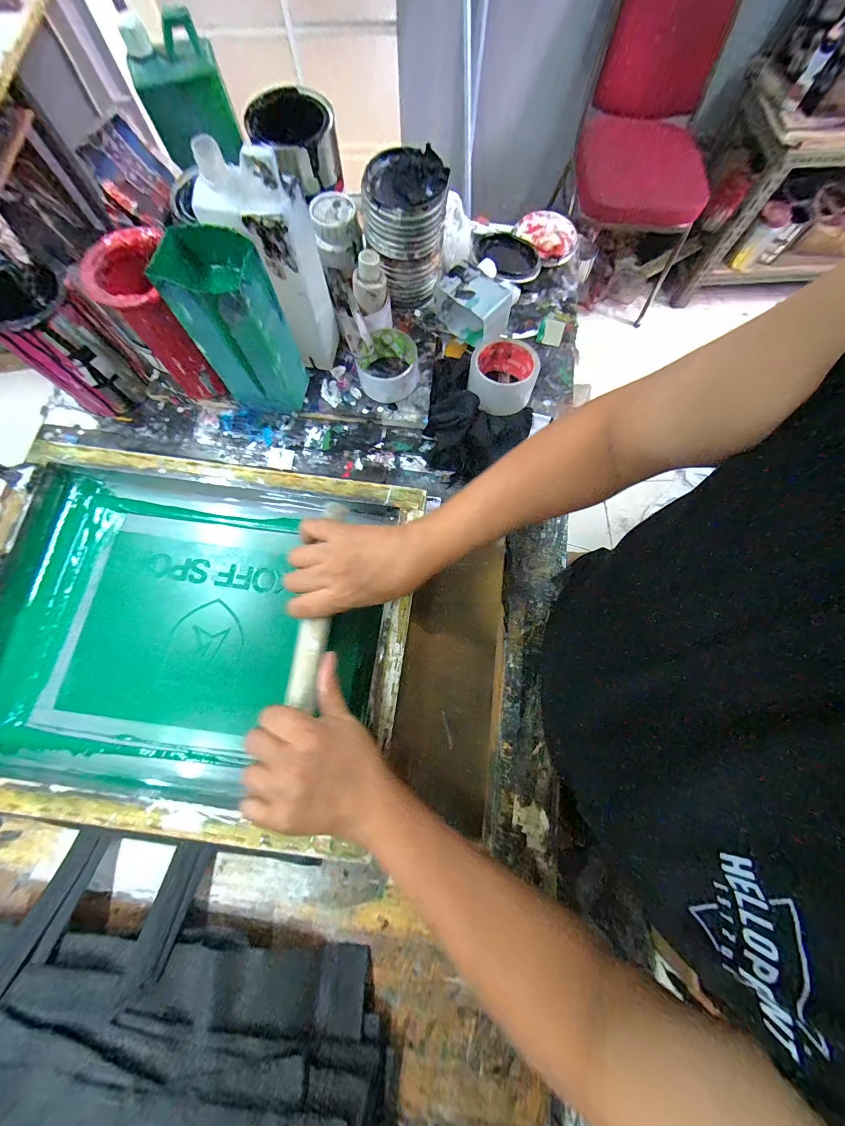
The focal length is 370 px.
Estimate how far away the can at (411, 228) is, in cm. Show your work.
Opposite edges: (408, 146), (397, 309)
True size ~ 21.7 cm
Apparent size = sqrt((408 - 397)**2 + (309 - 146)**2) = 163 px
Depth = focal length * true size / apparent size = 370 * 21.7 / 163 = 49.3 cm
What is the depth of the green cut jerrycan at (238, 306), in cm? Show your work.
Opposite edges: (172, 224), (301, 408)
True size ~ 26.6 cm
Apparent size = sqrt((301 - 172)**2 + (408 - 224)**2) = 225 px
Depth = focal length * true size / apparent size = 370 * 26.6 / 225 = 43.7 cm
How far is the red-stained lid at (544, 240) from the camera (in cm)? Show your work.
Opposite edges: (529, 213), (570, 259)
True size ~ 10.1 cm
Apparent size = sqrt((570 - 529)**2 + (259 - 213)**2) = 62 px
Depth = focal length * true size / apparent size = 370 * 10.1 / 62 = 60.3 cm
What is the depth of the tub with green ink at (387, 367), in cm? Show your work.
Opposite edges: (387, 328), (387, 405)
True size ~ 10.6 cm
Apparent size = 405 - 328 = 77 px
Depth = focal length * true size / apparent size = 370 * 10.6 / 77 = 50.9 cm
